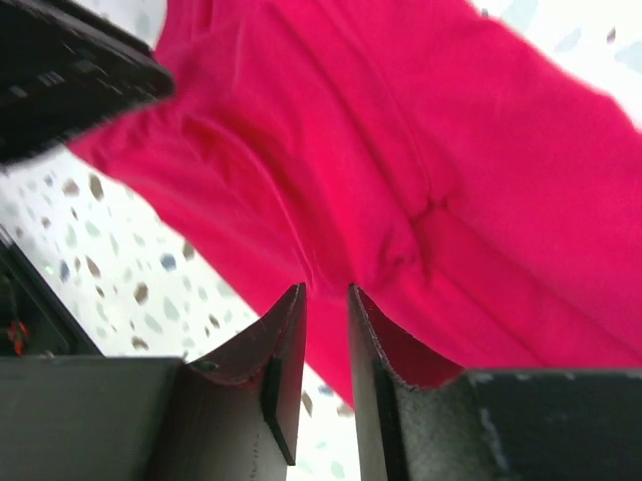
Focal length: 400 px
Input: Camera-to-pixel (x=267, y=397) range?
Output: 0.050 metres
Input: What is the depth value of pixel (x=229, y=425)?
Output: 0.045 metres
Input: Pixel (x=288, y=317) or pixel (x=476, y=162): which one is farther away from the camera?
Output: pixel (x=476, y=162)
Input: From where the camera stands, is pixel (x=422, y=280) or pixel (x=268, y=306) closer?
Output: pixel (x=422, y=280)
